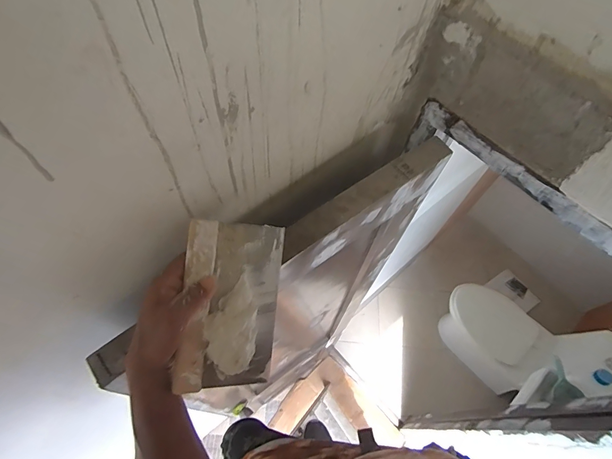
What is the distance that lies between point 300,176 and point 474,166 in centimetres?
136.8

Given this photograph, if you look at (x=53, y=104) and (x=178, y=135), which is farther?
(x=178, y=135)

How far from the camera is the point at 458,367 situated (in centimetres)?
254.8

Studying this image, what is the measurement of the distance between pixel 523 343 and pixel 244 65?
2.533 metres

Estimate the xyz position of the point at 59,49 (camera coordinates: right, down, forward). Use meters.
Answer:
(-0.155, -0.113, 0.228)

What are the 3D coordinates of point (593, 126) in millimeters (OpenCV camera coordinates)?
(352, -126, 443)

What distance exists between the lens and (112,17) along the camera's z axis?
0.771ft

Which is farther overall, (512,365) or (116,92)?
(512,365)

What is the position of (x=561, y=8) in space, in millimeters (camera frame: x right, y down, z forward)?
(284, -246, 402)

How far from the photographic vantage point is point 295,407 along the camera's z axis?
2.497m

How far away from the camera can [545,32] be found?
0.426m

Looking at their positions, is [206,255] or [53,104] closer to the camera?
[53,104]

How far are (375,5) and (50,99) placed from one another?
1.116 ft

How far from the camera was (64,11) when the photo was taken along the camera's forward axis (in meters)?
0.216

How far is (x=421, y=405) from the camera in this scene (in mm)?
2490

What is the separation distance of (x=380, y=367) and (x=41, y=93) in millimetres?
2755

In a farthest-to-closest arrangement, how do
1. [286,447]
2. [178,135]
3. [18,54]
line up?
[286,447], [178,135], [18,54]

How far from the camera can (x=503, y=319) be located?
2.368m

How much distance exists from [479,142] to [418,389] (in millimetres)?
2421

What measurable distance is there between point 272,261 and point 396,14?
13.47 inches

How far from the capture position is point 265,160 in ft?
1.578

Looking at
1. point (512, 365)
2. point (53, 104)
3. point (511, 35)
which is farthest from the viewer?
point (512, 365)

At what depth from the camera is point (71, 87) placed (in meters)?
0.249
